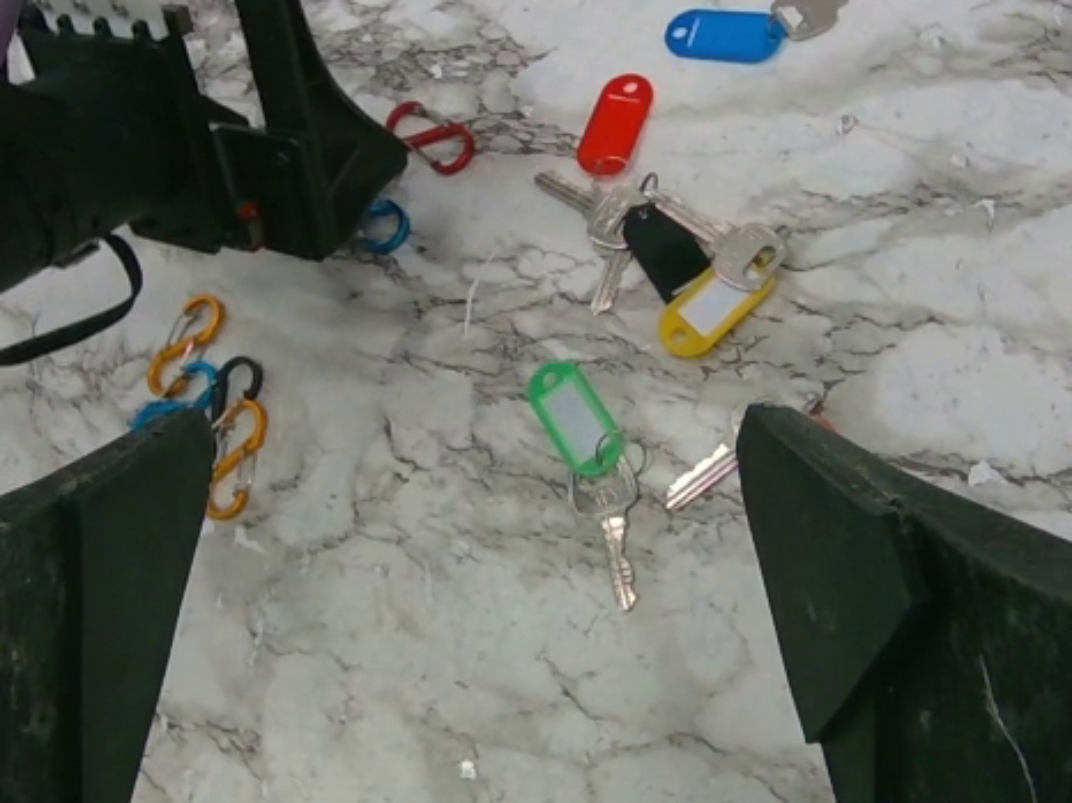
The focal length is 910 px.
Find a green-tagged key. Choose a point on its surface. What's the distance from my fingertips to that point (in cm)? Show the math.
Where the fingertips would meet: pixel (473, 424), depth ~ 14.9 cm
Green-tagged key: pixel (569, 410), depth ~ 33.4 cm
Ahead = object depth - fingertip depth = 33.4 - 14.9 = 18.5 cm
Right of the fingertips ~ 2.7 cm
Down from the fingertips ~ 1.8 cm
Straight-line distance = sqrt(ahead**2 + right**2 + down**2) = sqrt(18.5**2 + 2.7**2 + 1.8**2) = 18.8 cm
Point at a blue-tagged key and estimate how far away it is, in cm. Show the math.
Position in the image: (702, 33)
Opposite edges: (665, 33), (783, 39)
Apparent size = sqrt((783 - 665)**2 + (39 - 33)**2) = 118 px
True size ~ 4.8 cm
Depth = focal length * true size / apparent size = 910 * 4.8 / 118 = 37.0 cm
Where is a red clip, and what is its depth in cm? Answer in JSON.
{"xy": [447, 129], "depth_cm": 39.9}
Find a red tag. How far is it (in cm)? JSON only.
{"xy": [606, 153], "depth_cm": 36.1}
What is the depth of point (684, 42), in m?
0.37
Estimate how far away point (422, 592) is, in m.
0.33
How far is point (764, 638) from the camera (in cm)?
28.5
